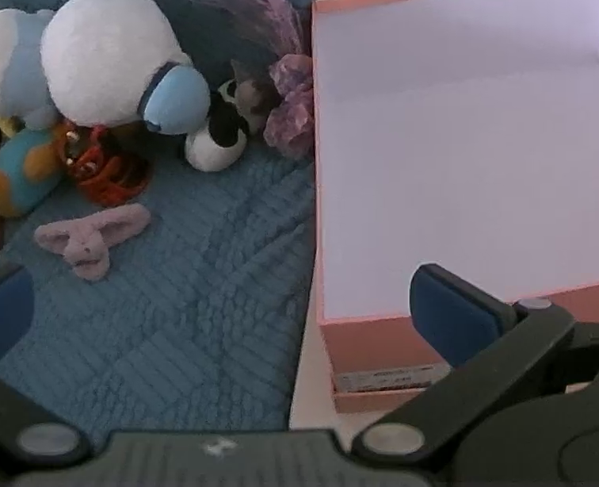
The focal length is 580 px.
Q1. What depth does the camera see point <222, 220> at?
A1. Approximately 510 mm.

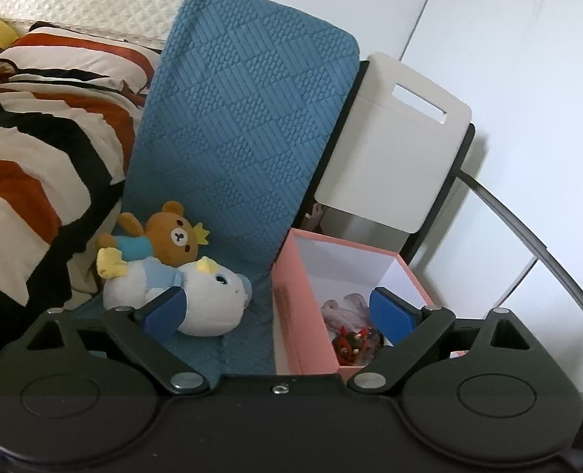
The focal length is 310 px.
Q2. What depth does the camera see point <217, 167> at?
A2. Approximately 591 mm.

